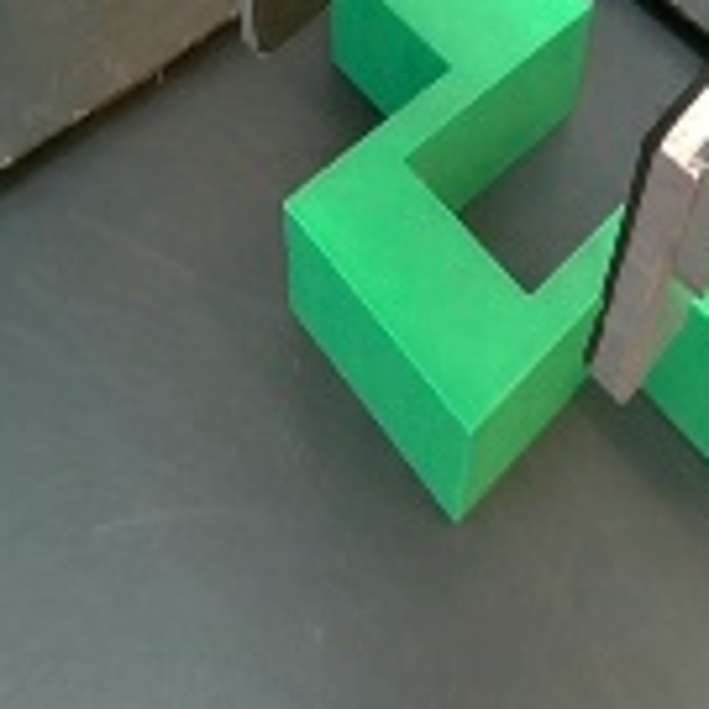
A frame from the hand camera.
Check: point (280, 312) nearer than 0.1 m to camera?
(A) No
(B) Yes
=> (A) No
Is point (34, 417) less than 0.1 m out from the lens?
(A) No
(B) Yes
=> (A) No
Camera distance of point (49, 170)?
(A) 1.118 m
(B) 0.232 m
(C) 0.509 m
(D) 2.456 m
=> (B) 0.232 m
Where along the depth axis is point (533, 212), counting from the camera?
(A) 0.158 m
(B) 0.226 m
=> (B) 0.226 m
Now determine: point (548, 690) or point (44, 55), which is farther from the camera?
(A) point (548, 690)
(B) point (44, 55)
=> (B) point (44, 55)
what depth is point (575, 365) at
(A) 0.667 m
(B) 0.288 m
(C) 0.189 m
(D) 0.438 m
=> (C) 0.189 m
